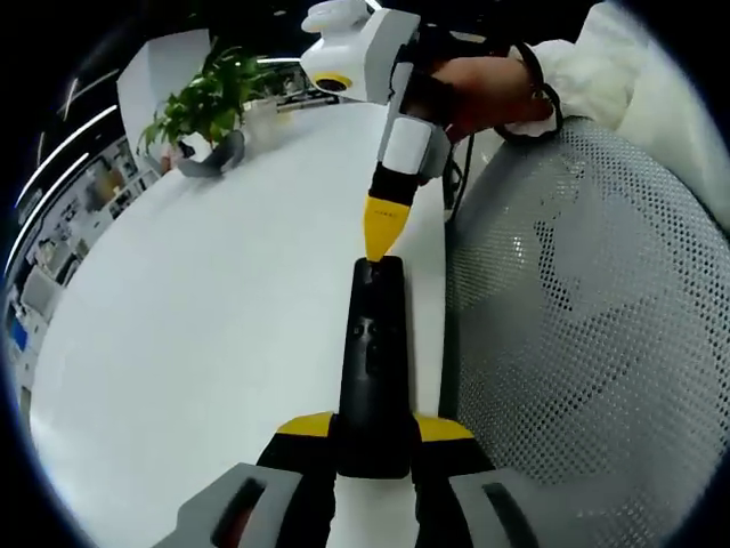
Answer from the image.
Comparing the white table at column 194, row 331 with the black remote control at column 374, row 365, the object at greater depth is the white table.
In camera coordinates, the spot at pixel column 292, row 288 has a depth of nineteen centimetres.
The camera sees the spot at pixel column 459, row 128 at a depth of thirteen centimetres.
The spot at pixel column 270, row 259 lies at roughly twenty-two centimetres from the camera.
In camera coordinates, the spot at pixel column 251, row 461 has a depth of eleven centimetres.
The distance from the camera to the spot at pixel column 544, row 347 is twelve centimetres.
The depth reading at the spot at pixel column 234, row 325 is seventeen centimetres.
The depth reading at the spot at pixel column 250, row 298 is nineteen centimetres.
